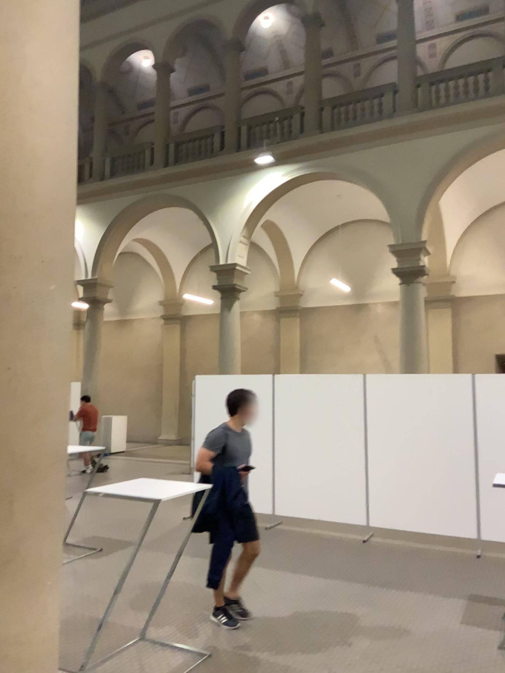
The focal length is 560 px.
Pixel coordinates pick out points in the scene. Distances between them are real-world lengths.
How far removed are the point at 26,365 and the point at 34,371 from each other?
42 mm

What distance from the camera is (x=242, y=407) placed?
4219 mm

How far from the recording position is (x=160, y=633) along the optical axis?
388 cm

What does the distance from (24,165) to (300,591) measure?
385 cm

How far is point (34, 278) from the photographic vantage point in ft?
8.16

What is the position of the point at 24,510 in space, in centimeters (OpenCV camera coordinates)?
(-97, 77, 238)

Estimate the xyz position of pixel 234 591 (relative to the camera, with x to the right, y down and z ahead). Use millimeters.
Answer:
(-129, 1948, 4141)

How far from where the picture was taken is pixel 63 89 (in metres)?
2.65

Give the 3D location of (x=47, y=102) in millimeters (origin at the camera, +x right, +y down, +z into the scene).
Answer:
(-952, -1057, 2602)

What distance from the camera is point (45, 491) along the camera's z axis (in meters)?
2.45

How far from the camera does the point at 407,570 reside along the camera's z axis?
4980mm

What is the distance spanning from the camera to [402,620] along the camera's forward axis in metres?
4.11

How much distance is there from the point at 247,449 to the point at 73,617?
1770 mm

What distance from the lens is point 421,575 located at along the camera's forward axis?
487 cm

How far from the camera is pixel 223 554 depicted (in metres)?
4.02
